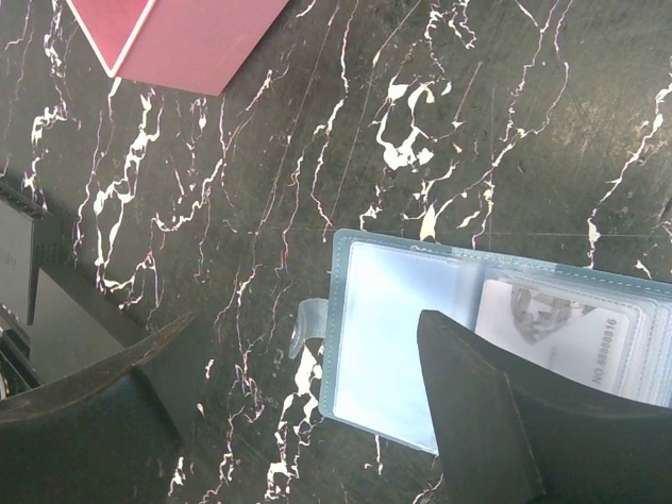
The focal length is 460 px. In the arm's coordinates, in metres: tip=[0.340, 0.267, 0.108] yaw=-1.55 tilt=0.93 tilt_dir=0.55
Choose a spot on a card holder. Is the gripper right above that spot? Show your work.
Card holder: at (626, 334)
Spot straight below the gripper: (408, 285)
Error right in the picture ≈ 0.086 m
Error up in the picture ≈ -0.009 m
Picture right, in the arm's axes = (cos(yaw), sin(yaw)) = (cos(-1.55), sin(-1.55)) = (0.021, -1.000)
Picture up, in the arm's axes = (-sin(yaw), cos(yaw)) = (1.000, 0.021)
Move = error right * picture right + error up * picture up = 0.086 * (0.021, -1.000) + (-0.009) * (1.000, 0.021) = (-0.007, -0.086) m
Target = tip + move = (0.340, 0.267) + (-0.007, -0.086) = (0.333, 0.181) m
Length of the move = sqrt((-0.007)^2 + (-0.086)^2) = 0.086 m
Lined up (within 0.02 m)? 0.086 >= 0.02, so no
